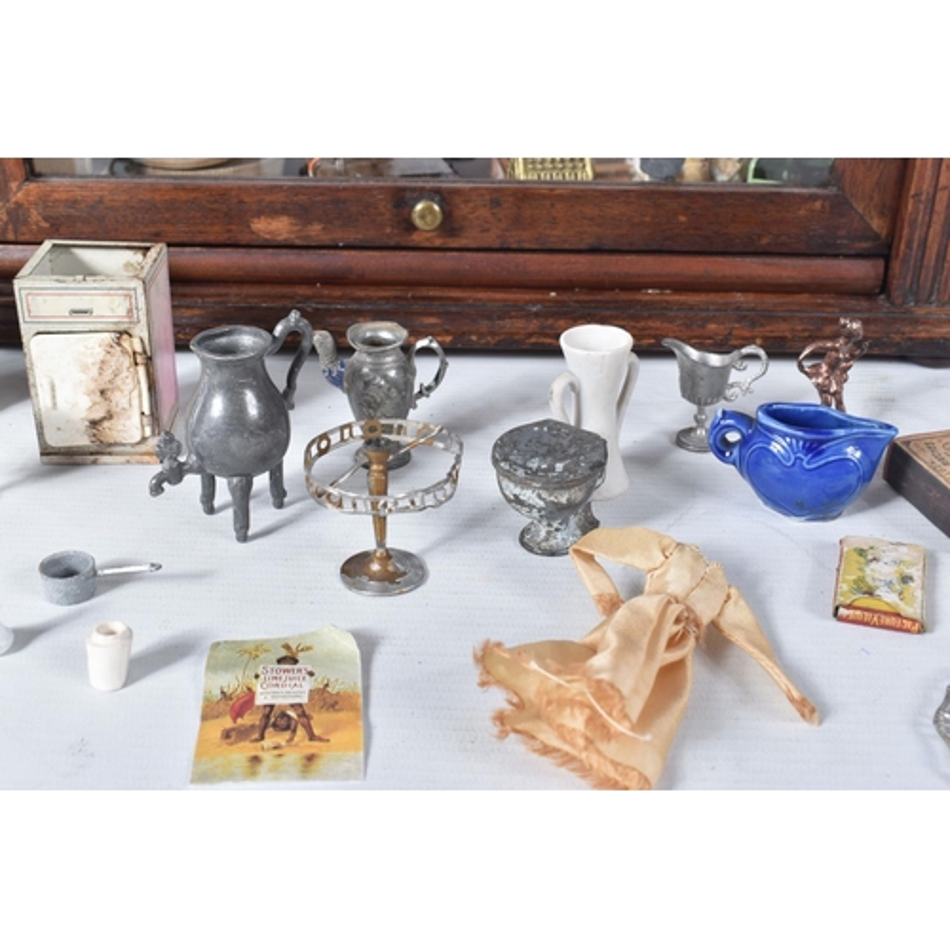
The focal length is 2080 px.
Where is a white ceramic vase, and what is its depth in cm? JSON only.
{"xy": [597, 392], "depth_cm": 64.4}
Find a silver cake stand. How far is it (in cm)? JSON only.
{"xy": [377, 498], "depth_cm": 59.0}
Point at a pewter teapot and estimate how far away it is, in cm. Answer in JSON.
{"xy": [236, 417], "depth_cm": 61.5}
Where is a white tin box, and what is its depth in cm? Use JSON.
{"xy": [97, 348], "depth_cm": 65.4}
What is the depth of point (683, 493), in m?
0.664
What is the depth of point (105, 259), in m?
0.686
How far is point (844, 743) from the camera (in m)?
0.553
